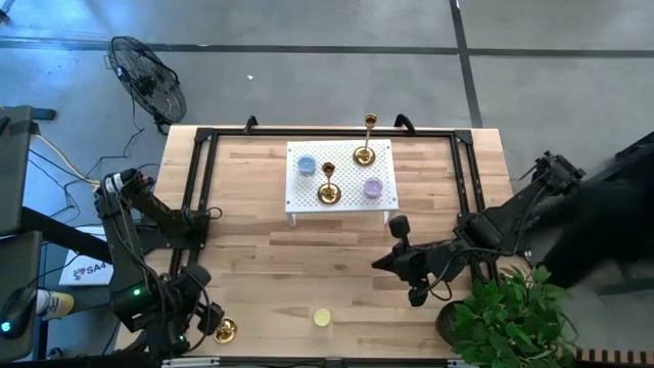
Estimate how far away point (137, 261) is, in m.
0.571
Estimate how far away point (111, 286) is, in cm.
54.4
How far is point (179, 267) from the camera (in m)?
0.700
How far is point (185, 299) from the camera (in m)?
0.661
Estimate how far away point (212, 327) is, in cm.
67.2
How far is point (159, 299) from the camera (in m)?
0.558
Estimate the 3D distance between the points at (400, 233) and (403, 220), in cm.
3.1
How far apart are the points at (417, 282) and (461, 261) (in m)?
0.101
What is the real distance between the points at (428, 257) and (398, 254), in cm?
6.4
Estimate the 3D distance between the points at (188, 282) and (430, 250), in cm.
50.6
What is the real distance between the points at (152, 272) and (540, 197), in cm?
73.5
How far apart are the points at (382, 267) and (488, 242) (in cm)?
22.3
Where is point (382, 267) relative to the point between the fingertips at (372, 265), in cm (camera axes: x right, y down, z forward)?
1.9, -0.1, -2.1
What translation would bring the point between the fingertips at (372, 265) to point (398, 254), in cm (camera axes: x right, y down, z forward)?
4.7, -3.6, -5.1
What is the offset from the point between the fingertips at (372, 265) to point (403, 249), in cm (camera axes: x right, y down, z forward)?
5.5, -4.7, -5.9
